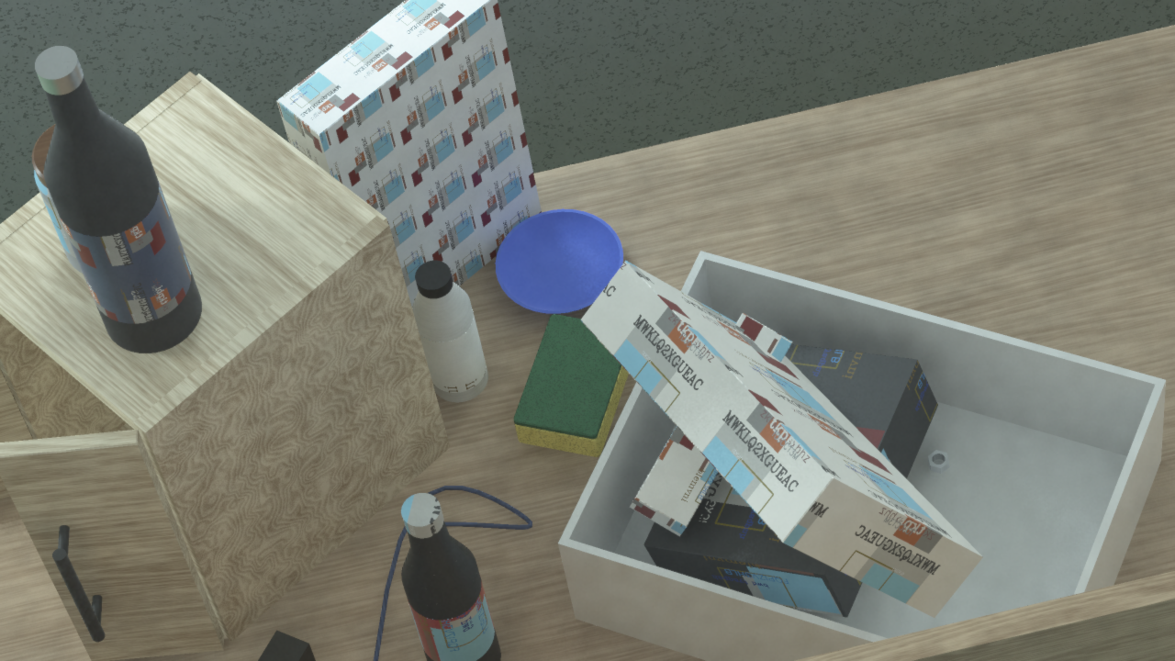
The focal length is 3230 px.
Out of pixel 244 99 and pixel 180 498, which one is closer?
pixel 180 498

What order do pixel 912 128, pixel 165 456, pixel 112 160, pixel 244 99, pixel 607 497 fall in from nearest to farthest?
pixel 112 160
pixel 165 456
pixel 607 497
pixel 912 128
pixel 244 99

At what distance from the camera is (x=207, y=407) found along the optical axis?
2.45 meters

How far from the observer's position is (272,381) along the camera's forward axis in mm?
2494

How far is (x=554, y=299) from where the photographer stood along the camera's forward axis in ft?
9.26

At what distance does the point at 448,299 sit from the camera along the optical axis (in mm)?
2675

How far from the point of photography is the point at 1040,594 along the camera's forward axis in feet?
8.54

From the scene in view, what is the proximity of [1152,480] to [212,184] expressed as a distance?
2.630 ft

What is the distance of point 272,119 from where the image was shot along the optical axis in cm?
314.8

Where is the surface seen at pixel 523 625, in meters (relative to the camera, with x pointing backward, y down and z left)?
(-2.644, 0.241, 0.052)

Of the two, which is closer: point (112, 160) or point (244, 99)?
point (112, 160)

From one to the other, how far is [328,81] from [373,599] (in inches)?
16.95

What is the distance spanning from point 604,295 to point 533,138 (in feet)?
2.43

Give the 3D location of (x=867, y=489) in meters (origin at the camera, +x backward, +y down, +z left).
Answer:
(-2.357, 0.116, -0.205)

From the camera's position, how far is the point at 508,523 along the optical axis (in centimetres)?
270.1

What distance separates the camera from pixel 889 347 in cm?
268.0

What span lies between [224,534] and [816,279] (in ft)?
1.91
